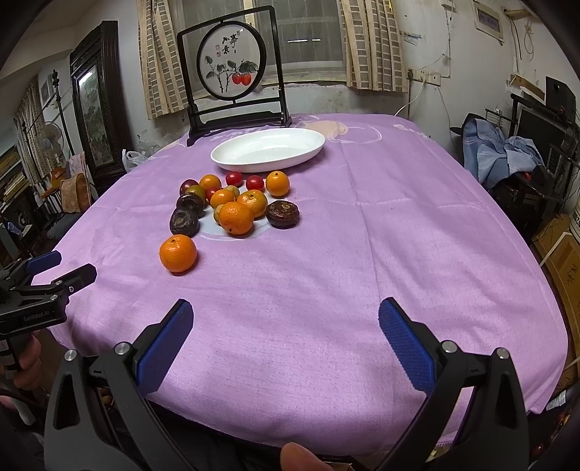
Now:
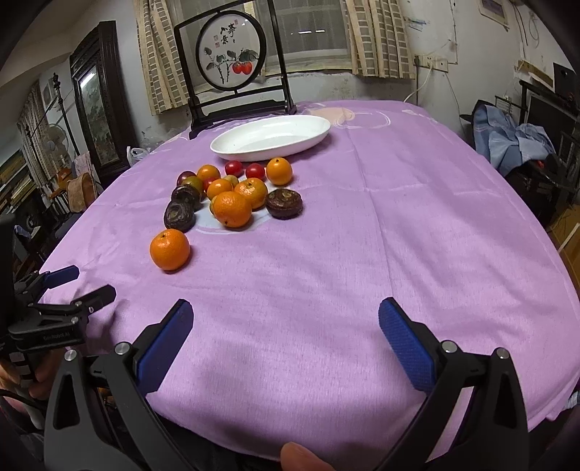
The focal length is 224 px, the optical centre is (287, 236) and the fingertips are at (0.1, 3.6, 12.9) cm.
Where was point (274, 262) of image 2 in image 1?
[276, 267]
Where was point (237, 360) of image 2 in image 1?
[247, 350]
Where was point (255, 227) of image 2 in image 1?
[256, 235]
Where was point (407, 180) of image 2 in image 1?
[395, 195]
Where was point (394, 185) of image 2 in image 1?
[382, 199]
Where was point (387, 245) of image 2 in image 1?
[375, 253]
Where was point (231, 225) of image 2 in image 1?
[234, 233]
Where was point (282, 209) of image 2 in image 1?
[282, 219]
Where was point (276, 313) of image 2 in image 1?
[279, 310]
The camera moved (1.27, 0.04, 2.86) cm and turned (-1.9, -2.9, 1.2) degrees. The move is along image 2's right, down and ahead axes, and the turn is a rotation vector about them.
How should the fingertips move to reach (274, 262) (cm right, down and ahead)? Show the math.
In image 1: (276, 267)
Lens distortion: small
With the camera's turn undone = (276, 267) rotated by (1.9, 2.9, -1.2) degrees = (288, 260)
Disparity in x = 288 - 274 = 14 px
Pixels from centre = 288 - 287 = 1 px
Depth = (focal length * move right - pixels from centre * move ahead) / disparity = (224 * 1.27 - 1 * 2.86) / 14 = (284.48 - 2.86) / 14 = 281.62 / 14 = 20.1 cm
Right of the camera = (x - centre x) * depth / focal length = (274 - 287) * 20.1 / 224 = -1.2 cm
Down from the camera = (y - centre y) * depth / focal length = (262 - 236) * 20.1 / 224 = 2.3 cm
From the fingertips = (right, down, depth) - fingertips = (-1.2, 2.3, 20.1) - (0.1, 3.6, 12.9) = (-1.3, -1.3, 7.2) cm
Between the fingers? no
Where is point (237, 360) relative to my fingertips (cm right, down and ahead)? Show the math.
In image 1: (247, 350)
Lens distortion: too large to triangulate
Depth: about 13.0 cm
Right of the camera: about -3.3 cm
Down from the camera: about 8.3 cm
From the fingertips = (right, down, depth) - fingertips = (-3.3, 8.3, 13.0) - (0.1, 3.6, 12.9) = (-3.4, 4.7, 0.1) cm
Between the fingers? no
